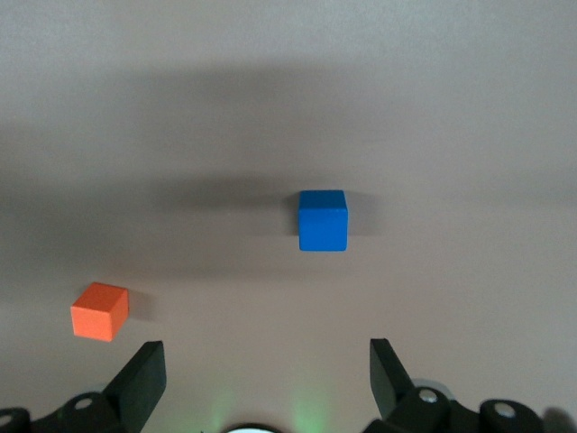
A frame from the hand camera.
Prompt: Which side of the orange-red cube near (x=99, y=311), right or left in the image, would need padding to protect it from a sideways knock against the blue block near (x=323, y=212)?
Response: right

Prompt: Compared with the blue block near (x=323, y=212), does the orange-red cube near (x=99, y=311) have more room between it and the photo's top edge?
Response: yes

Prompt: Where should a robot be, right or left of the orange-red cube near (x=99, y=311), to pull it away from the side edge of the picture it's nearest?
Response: right

